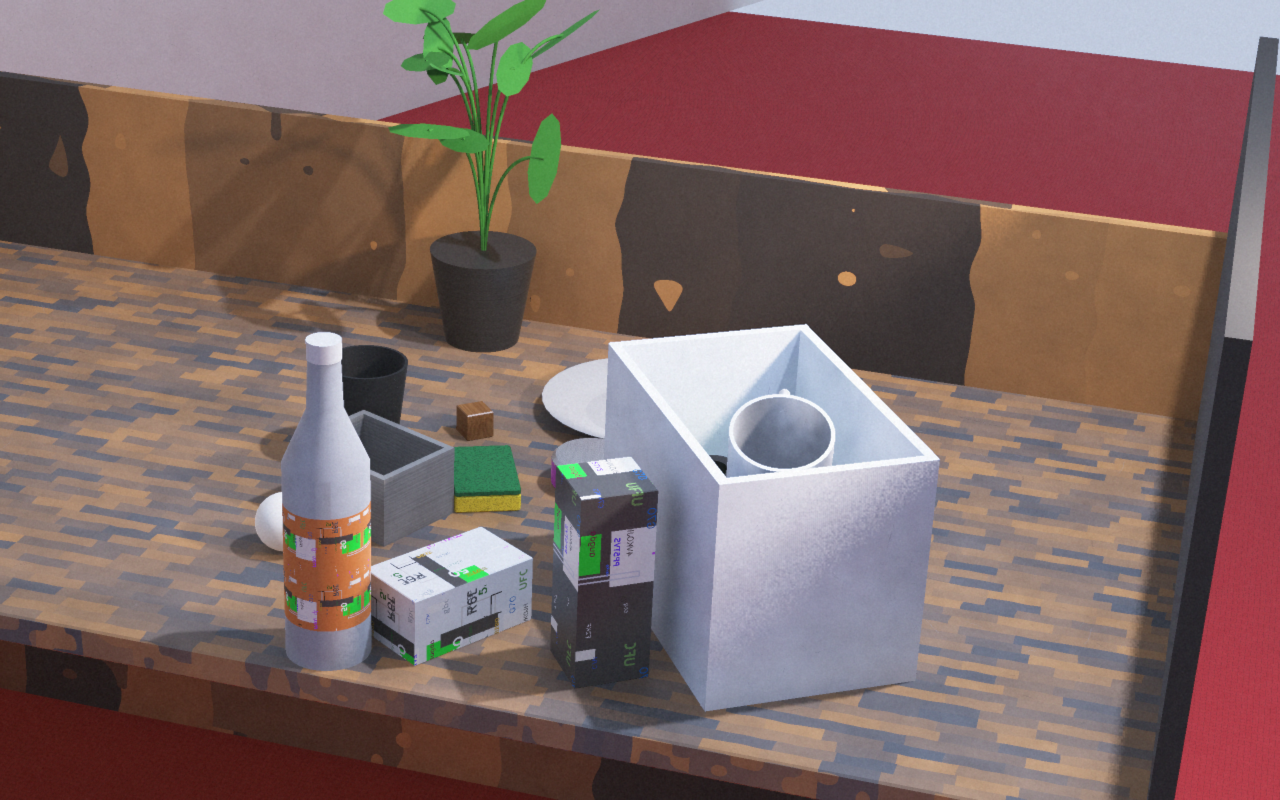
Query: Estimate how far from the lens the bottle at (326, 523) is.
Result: ~194 cm
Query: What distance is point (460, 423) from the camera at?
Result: ~243 cm
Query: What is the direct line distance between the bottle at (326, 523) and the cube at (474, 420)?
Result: ~50 cm
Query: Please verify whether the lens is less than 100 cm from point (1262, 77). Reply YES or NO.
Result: NO
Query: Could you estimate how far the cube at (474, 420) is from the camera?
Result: ~242 cm
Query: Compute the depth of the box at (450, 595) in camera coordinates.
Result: ~201 cm
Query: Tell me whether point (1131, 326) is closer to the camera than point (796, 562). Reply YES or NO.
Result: NO
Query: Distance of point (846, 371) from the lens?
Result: ~209 cm
